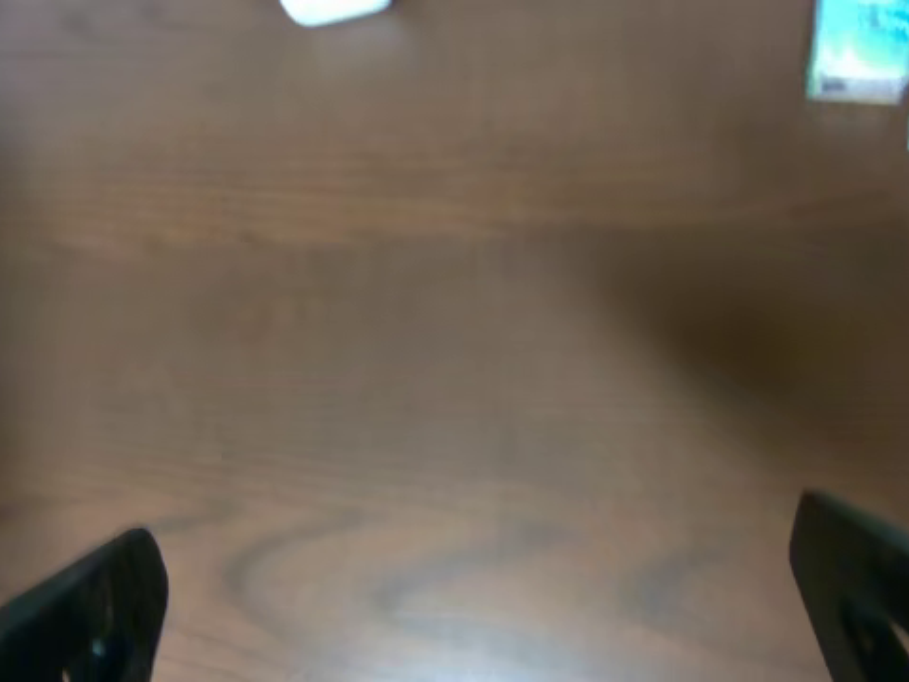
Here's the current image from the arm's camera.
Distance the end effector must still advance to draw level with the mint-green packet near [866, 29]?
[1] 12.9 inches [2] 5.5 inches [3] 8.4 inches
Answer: 1
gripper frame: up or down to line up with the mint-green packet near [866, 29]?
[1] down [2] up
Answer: 2
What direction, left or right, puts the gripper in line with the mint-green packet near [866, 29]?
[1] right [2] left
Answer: 1
